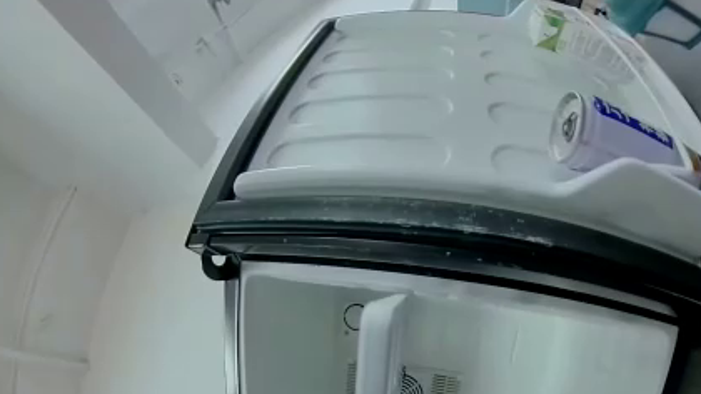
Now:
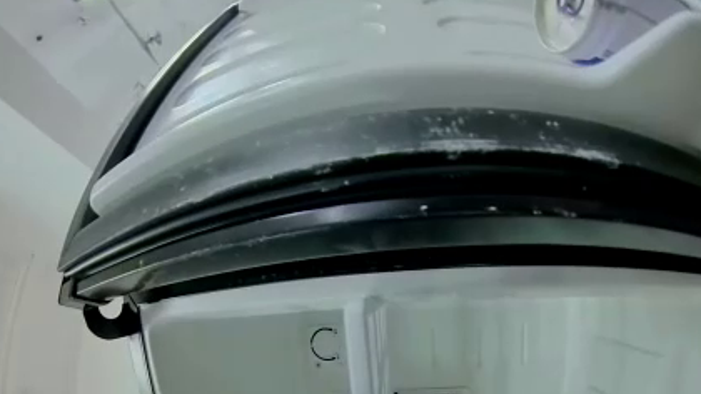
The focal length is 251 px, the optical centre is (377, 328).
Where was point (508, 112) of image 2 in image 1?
[499, 211]
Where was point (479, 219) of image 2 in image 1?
[472, 262]
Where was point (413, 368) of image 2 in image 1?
[421, 348]
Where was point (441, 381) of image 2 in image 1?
[442, 364]
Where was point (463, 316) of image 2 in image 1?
[469, 314]
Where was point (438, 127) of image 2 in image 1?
[462, 216]
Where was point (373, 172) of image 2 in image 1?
[428, 233]
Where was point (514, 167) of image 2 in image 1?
[492, 242]
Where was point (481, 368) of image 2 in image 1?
[476, 359]
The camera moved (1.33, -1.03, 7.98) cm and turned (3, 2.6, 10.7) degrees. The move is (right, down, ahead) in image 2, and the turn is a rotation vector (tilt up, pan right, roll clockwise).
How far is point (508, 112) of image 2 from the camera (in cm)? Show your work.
In image 1: (499, 211)
Lens distortion: too large to triangulate
Depth by eye: about 5.2 cm
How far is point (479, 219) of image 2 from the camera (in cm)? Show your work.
In image 1: (472, 262)
Lens distortion: too large to triangulate
Depth by eye: about 6.1 cm
